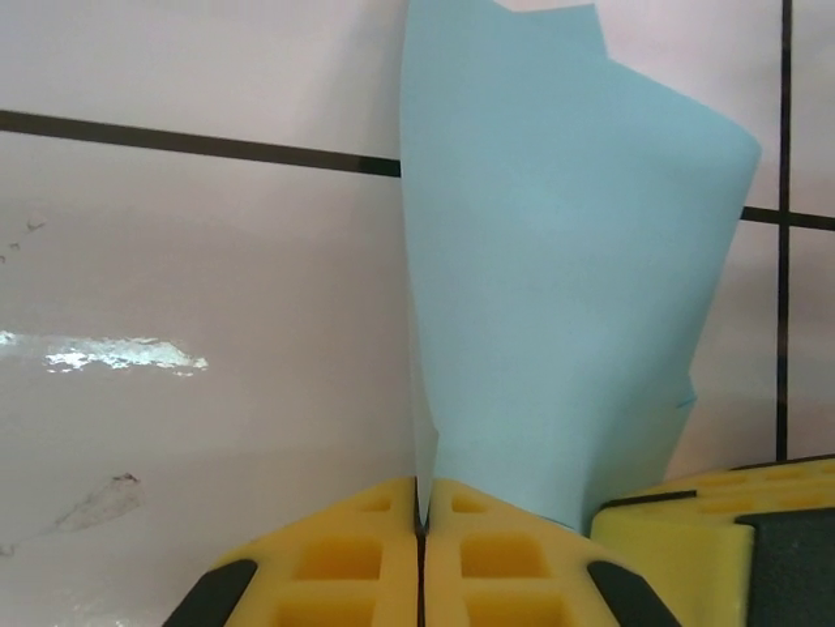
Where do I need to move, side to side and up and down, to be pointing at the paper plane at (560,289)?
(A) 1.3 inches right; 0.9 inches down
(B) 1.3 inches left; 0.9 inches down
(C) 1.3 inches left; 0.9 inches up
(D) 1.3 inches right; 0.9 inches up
(D) 1.3 inches right; 0.9 inches up
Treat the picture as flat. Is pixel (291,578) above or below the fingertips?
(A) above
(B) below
(B) below
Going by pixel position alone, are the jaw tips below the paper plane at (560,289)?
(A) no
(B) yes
(B) yes
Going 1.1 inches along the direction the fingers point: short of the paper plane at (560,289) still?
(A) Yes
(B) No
(A) Yes
